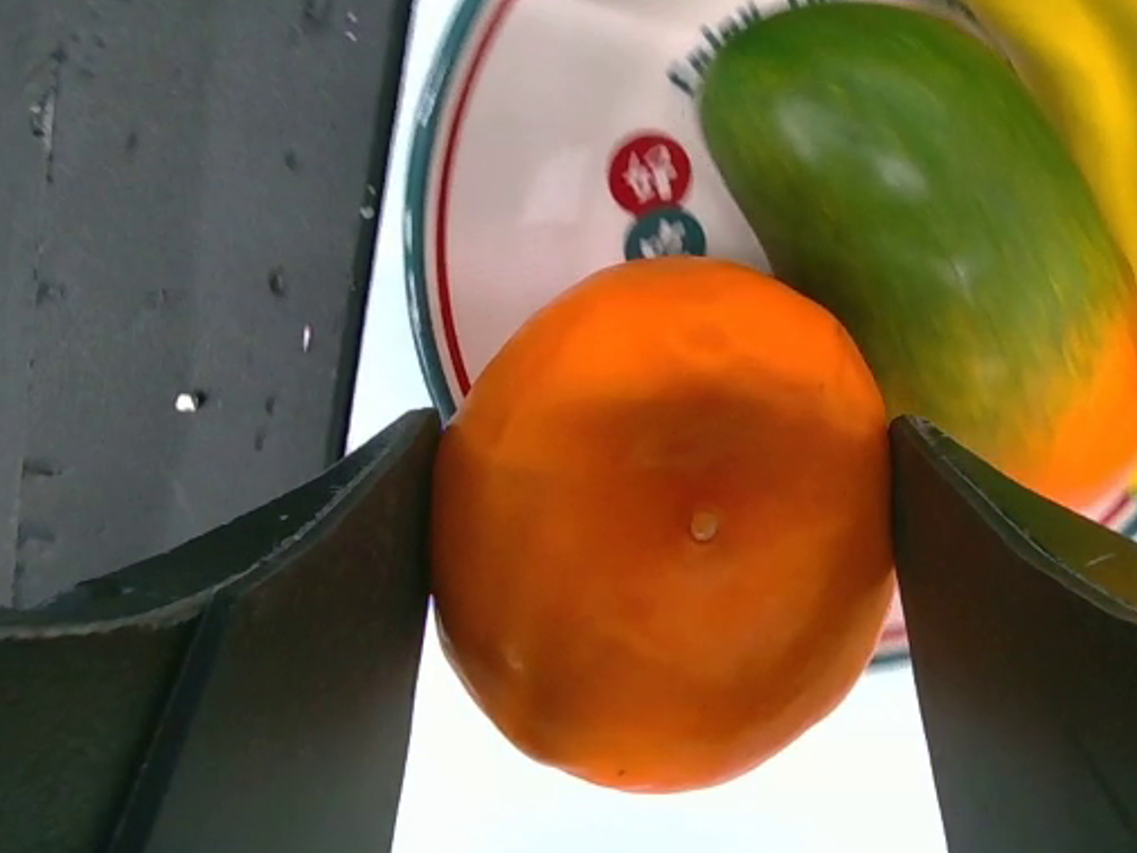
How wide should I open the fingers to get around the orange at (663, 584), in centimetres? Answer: 7cm
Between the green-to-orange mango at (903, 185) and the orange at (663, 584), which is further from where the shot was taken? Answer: the green-to-orange mango
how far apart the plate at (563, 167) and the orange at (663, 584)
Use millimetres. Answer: 98mm
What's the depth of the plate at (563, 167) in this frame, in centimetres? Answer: 19cm
